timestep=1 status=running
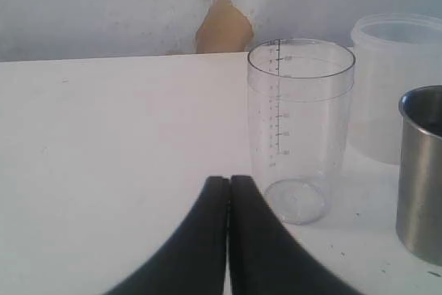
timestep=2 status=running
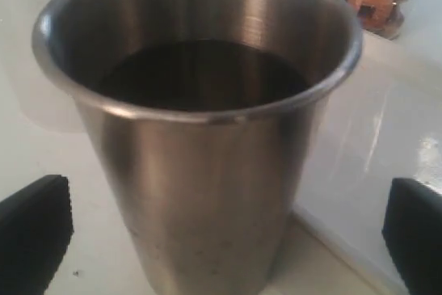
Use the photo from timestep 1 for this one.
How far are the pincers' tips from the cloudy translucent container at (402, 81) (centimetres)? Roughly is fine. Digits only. 30
